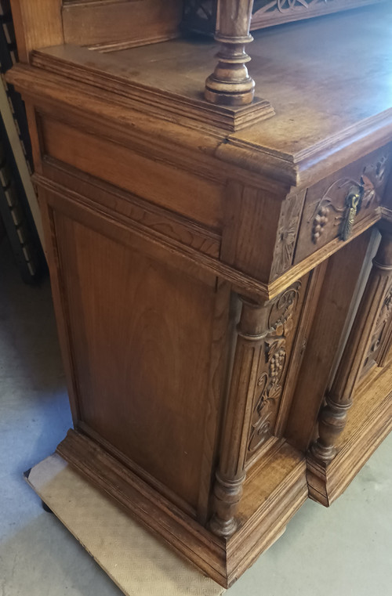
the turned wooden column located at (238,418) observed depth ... 1.6 m
